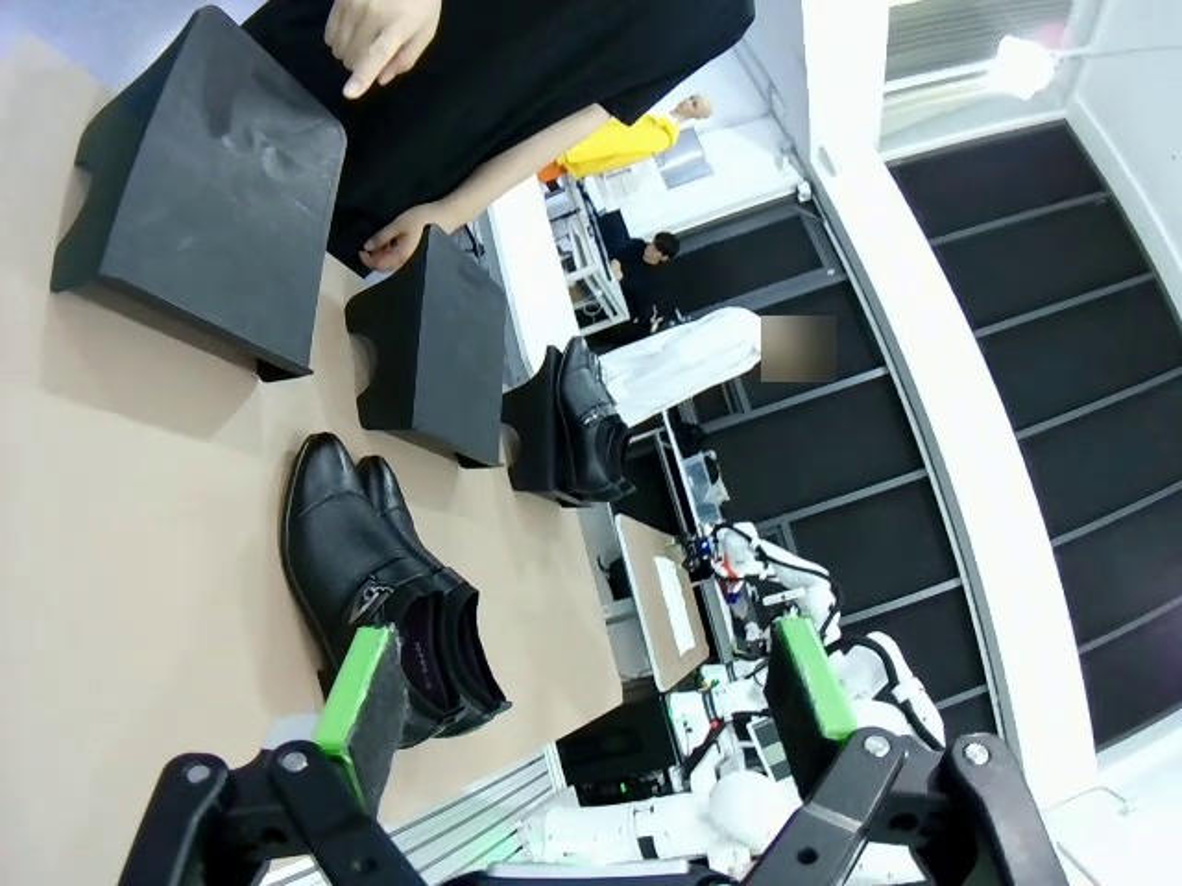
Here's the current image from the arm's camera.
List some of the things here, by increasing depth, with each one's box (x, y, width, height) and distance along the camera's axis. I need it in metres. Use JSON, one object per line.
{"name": "black step stand", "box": [50, 7, 295, 373], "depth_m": 0.395}
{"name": "black leather shoe", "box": [281, 434, 146, 242], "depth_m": 0.491}
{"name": "black leather shoe", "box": [358, 456, 154, 280], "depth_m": 0.540}
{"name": "black step stand", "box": [345, 225, 163, 242], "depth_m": 0.706}
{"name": "black leather shoe", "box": [558, 336, 68, 164], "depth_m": 1.046}
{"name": "black step stand", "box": [502, 345, 87, 163], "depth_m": 1.057}

